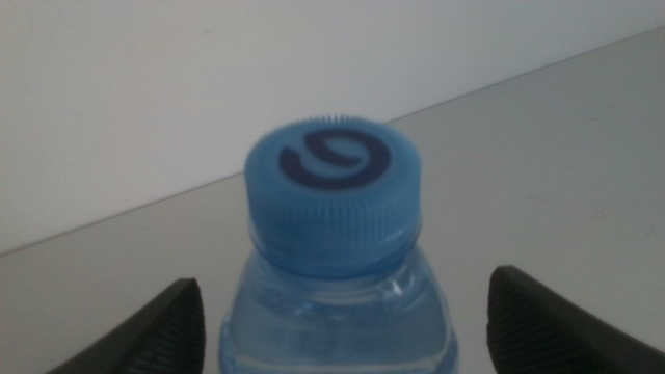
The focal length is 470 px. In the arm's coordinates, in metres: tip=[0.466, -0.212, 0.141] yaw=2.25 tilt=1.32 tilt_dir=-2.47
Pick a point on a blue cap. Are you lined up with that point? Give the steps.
Blue cap: at (335, 197)
Going straight down, the gripper lands: below the picture
Offset right in the picture ≈ 0.000 m
Offset up in the picture ≈ 0.196 m
Picture right, in the arm's axes = (cos(yaw), sin(yaw)) = (cos(2.25), sin(2.25)) = (-0.628, 0.778)
Picture up, in the arm's axes = (-sin(yaw), cos(yaw)) = (-0.778, -0.628)
Move = offset right * picture right + offset up * picture up = 0.000 * (-0.628, 0.778) + 0.196 * (-0.778, -0.628) = (-0.152, -0.123) m
Target = tip + move = (0.466, -0.212) + (-0.152, -0.123) = (0.314, -0.335) m
Length of the move = sqrt((-0.152)^2 + (-0.123)^2) = 0.196 m
Lined up (within 0.02 m)? 0.196 >= 0.02, so no
